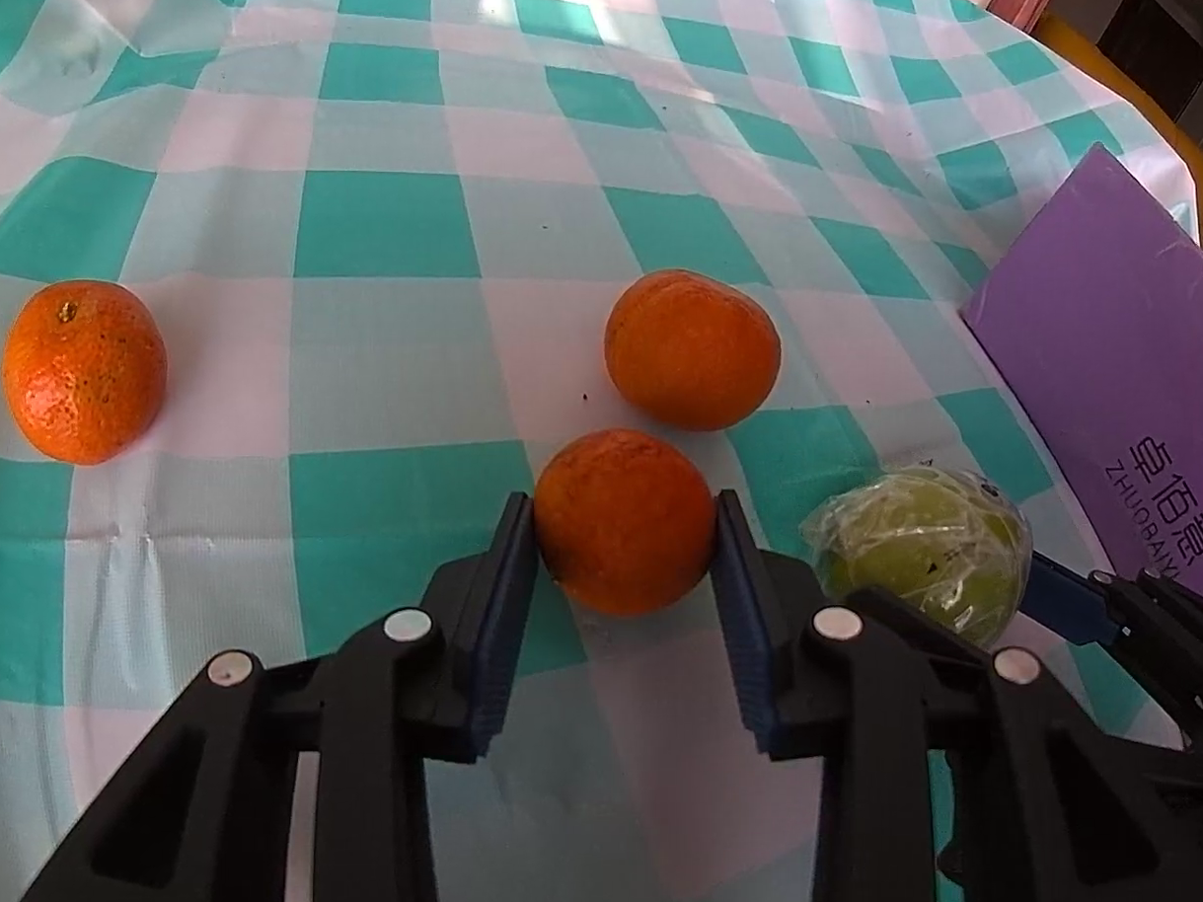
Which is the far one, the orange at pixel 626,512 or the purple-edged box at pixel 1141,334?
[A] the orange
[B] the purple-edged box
B
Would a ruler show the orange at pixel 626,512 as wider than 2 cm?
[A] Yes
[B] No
A
